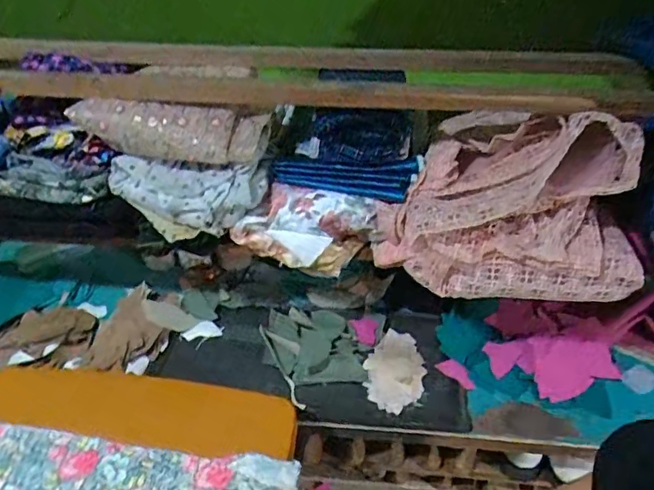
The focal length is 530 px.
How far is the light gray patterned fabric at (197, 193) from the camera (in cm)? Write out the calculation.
Edges: (108, 180), (268, 189)
True size ~ 22.0 cm
Size in pixels = sqrt((268 - 108)**2 + (189 - 180)**2) = 160 px
Distance from the camera = focal length * true size / size in pixels = 530 * 22.0 / 160 = 72.9 cm
